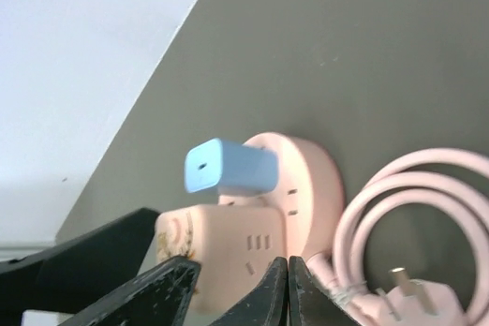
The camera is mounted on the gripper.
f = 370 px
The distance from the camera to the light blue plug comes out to 217 mm.
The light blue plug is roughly 32 mm across.
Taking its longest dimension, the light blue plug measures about 58 mm.
